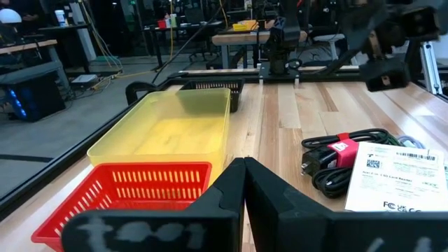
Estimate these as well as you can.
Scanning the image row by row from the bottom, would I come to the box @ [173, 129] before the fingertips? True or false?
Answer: false
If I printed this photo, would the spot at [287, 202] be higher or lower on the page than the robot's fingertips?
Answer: lower
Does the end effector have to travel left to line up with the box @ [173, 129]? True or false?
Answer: true
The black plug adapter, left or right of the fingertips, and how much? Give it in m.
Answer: 0.117 m to the right
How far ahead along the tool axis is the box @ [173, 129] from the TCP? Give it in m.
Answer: 0.360 m
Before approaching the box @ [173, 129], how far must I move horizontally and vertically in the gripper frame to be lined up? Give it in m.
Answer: 0.124 m to the left / 0.114 m down
